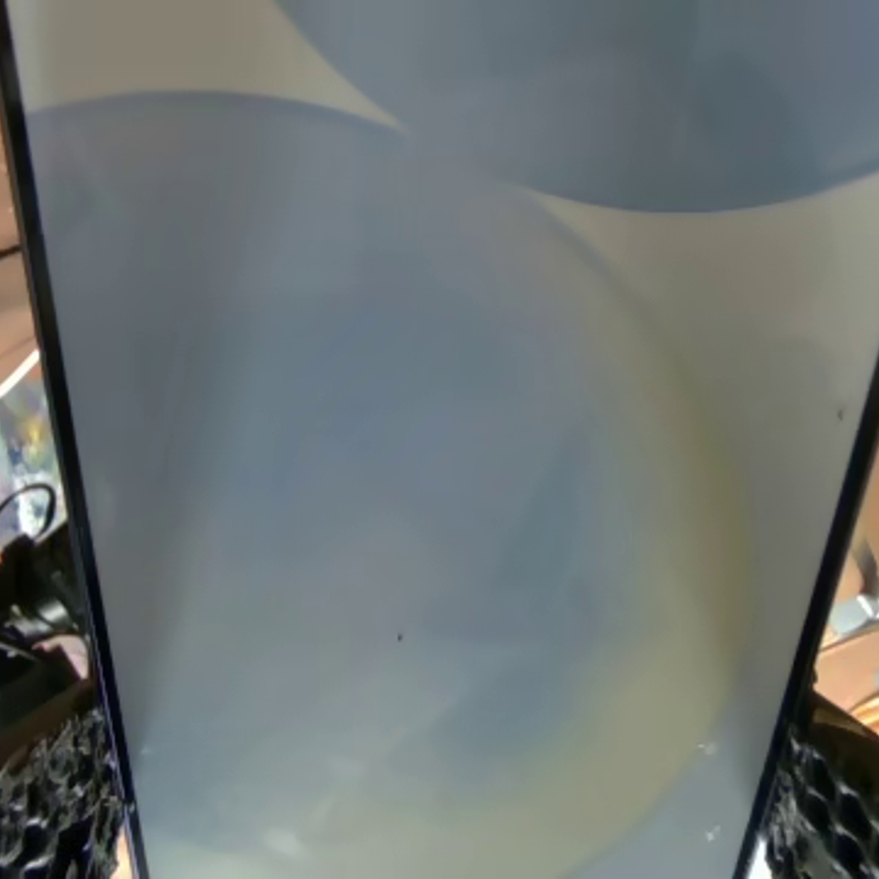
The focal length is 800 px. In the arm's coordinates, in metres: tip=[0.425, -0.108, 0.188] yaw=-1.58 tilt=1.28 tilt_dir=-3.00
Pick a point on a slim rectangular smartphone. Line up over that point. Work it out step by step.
Slim rectangular smartphone: pixel (474, 252)
Where the gripper would land: (451, 721)
Error right in the image: about 0.026 m
Error up in the image: about 0.020 m
Image right, in the arm's axes = (cos(yaw), sin(yaw)) = (cos(-1.58), sin(-1.58)) = (-0.009, -1.000)
Image up, in the arm's axes = (-sin(yaw), cos(yaw)) = (1.000, -0.009)
Move = error right * image right + error up * image up = 0.026 * (-0.009, -1.000) + 0.020 * (1.000, -0.009) = (0.020, -0.026) m
Goal = tip + move = (0.425, -0.108) + (0.020, -0.026) = (0.445, -0.134) m
Length of the move = sqrt(0.020^2 + (-0.026)^2) = 0.033 m
Lined up to begin with (within 0.02 m)? 0.033 >= 0.02, so no
